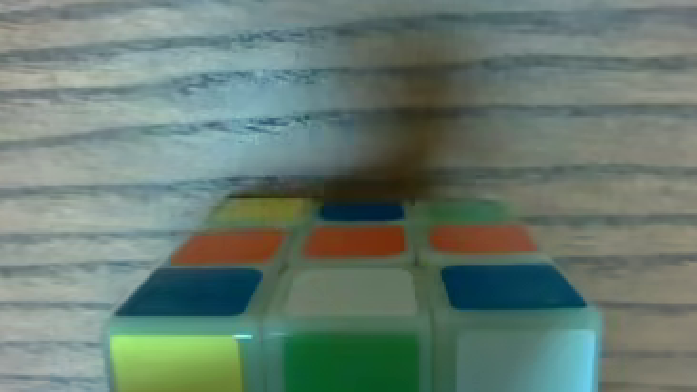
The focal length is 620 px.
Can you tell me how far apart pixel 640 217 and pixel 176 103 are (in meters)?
0.094

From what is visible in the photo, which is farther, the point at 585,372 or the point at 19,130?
the point at 19,130

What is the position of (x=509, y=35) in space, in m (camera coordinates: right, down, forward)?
(0.030, -0.030, 0.116)

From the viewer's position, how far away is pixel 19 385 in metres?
0.135

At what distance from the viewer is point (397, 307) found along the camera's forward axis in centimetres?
7.1

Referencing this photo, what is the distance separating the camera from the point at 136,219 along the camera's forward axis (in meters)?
0.126

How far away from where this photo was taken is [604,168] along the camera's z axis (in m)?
0.121

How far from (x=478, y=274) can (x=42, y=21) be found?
95 mm

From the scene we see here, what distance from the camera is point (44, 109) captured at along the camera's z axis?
12.2cm

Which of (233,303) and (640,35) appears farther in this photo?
(640,35)

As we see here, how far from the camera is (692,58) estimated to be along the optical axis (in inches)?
4.54

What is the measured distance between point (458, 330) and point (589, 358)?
15 mm

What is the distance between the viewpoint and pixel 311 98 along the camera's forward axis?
0.120 m

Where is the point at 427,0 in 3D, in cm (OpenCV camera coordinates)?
(1.5, -3.6, 11.5)

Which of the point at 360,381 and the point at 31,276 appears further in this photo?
the point at 31,276

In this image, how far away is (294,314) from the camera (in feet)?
0.230

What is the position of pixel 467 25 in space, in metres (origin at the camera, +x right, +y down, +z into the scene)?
(0.022, -0.032, 0.116)

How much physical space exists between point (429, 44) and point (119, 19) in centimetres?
5.9

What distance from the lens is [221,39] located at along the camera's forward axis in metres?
0.118

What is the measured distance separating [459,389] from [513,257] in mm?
23

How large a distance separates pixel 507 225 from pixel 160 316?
0.058 metres
